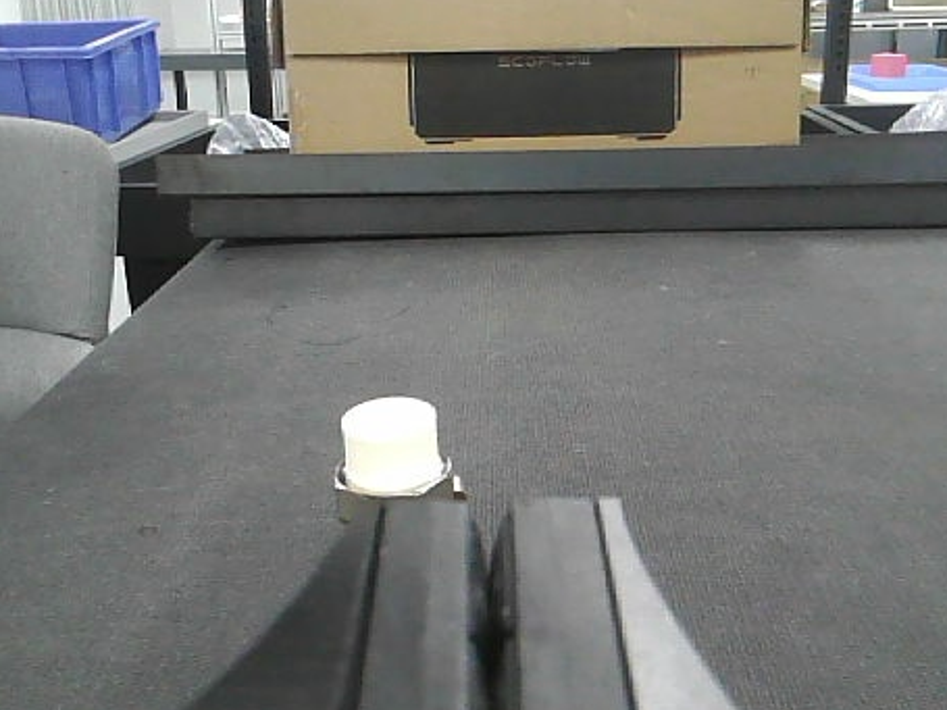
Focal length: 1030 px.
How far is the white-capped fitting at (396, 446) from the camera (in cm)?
34.7
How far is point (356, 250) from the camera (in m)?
0.876
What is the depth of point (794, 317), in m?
0.693
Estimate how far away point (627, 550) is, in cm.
9.5
